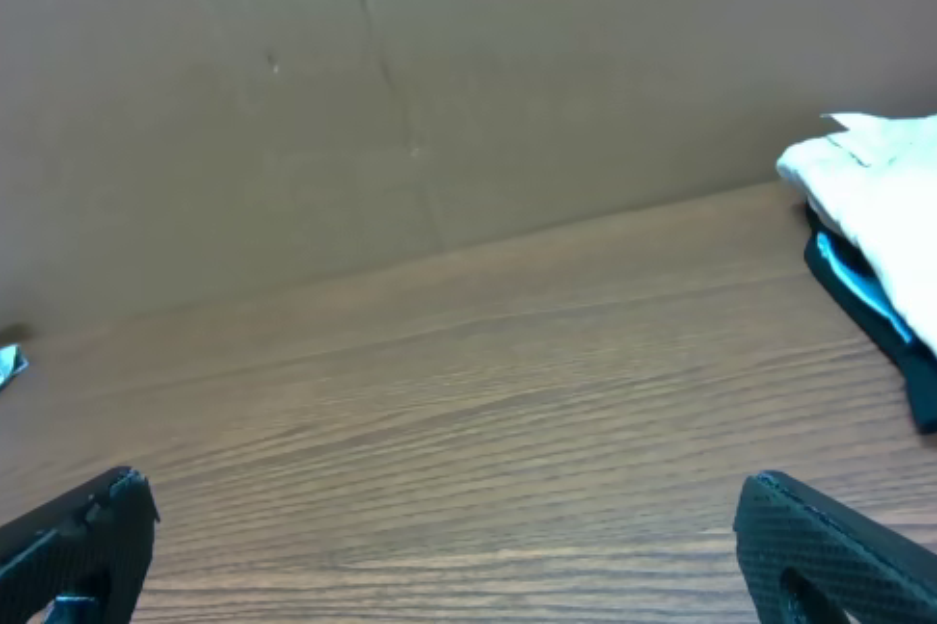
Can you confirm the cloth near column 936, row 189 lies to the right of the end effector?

yep

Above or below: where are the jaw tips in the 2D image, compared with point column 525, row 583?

above

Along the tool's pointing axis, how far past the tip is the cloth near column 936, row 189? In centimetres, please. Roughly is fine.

31 cm

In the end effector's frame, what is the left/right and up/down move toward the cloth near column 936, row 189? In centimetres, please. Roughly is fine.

right: 31 cm / down: 4 cm

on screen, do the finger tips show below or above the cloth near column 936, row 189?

below

